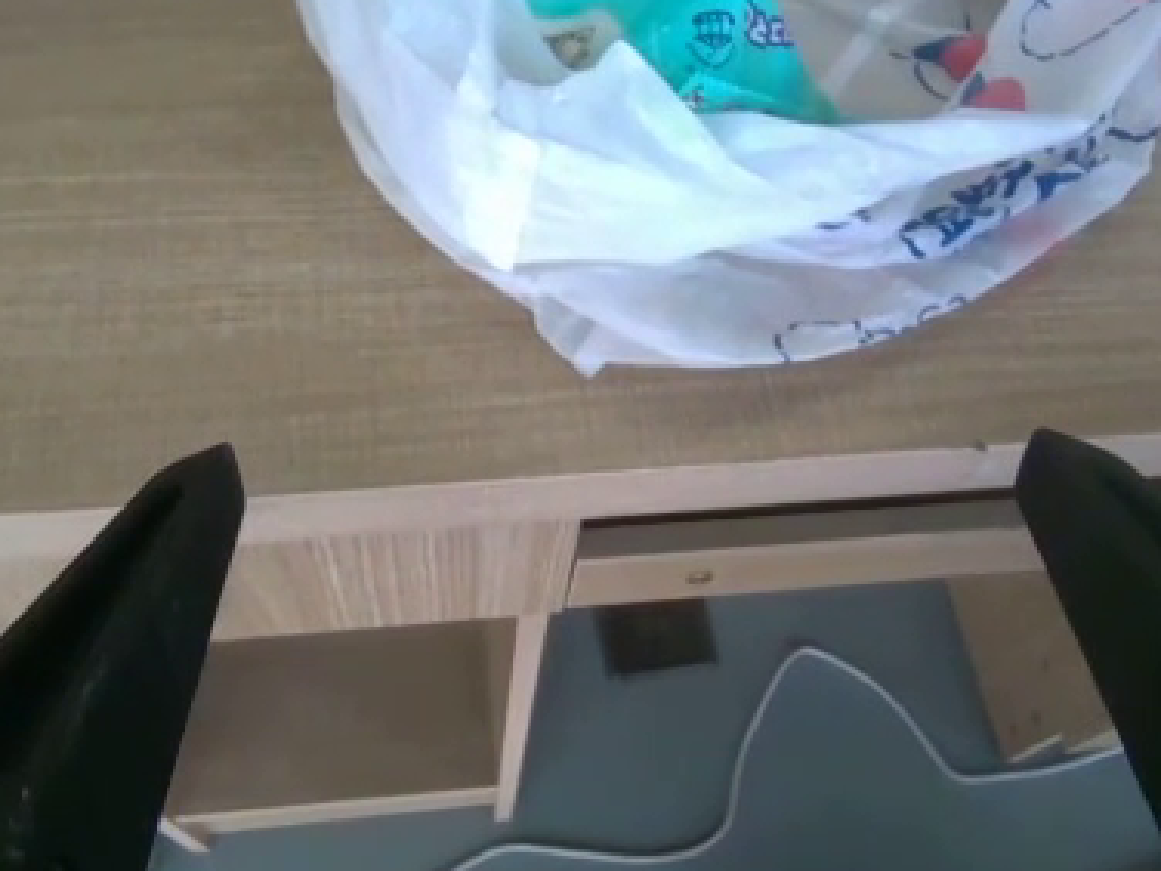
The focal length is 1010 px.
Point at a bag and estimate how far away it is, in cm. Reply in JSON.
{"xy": [782, 128], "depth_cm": 26.3}
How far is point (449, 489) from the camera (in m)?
0.295
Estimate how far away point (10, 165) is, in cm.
33.4
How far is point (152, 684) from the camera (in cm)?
9.9
